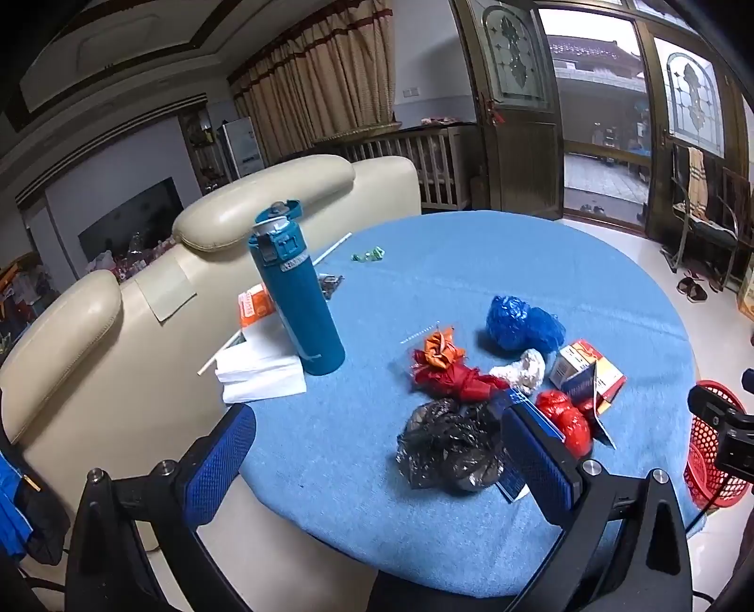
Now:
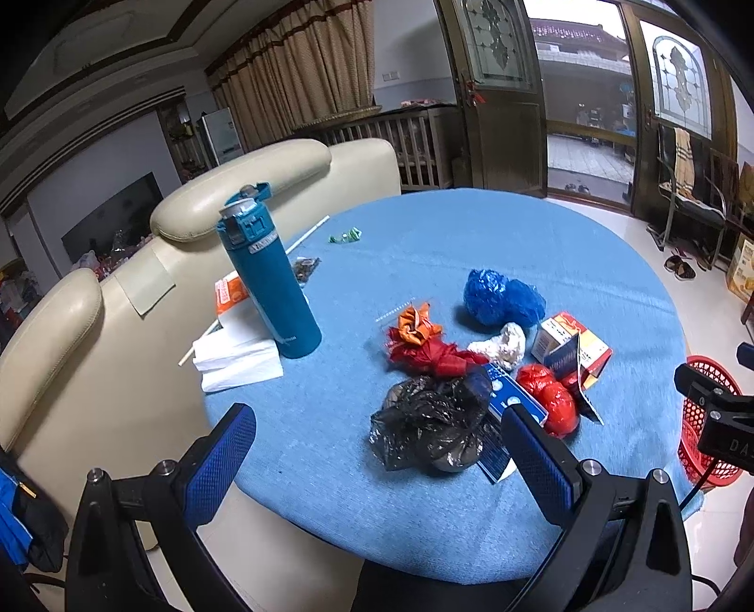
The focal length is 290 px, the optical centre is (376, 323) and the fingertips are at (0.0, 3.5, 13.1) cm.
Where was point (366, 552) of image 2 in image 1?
[385, 566]
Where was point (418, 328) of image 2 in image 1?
[443, 352]
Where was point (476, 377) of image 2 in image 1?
[499, 402]
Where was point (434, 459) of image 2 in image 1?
[459, 479]
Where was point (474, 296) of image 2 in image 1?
[497, 322]
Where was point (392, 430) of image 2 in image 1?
[417, 450]
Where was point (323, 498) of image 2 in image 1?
[345, 513]
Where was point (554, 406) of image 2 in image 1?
[571, 430]
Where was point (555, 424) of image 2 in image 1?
[571, 447]
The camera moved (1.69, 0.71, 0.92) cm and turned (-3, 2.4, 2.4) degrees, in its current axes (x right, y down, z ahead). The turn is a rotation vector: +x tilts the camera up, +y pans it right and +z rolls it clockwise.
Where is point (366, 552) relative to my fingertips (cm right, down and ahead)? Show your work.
Match in image 1: (385, 566)
Lens distortion: too large to triangulate
Estimated depth ≈ 18.6 cm
Right of the camera ≈ -0.8 cm
Down from the camera ≈ 19.2 cm
Offset = (right, down, depth) - fingertips = (-0.8, 19.2, 18.6) - (0.0, 3.5, 13.1) = (-0.8, 15.7, 5.5) cm
Between the fingers? no
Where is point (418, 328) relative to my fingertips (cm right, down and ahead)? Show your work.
Match in image 1: (443, 352)
Lens distortion: too large to triangulate
Estimated depth ≈ 30.0 cm
Right of the camera = (x - centre x) * depth / focal length = (418 - 376) * 30.0 / 290 = 4.3 cm
Down from the camera = (y - centre y) * depth / focal length = (328 - 323) * 30.0 / 290 = 0.5 cm
Offset = (right, down, depth) - fingertips = (4.3, 0.5, 30.0) - (0.0, 3.5, 13.1) = (4.3, -3.0, 16.9) cm
Between the fingers? no
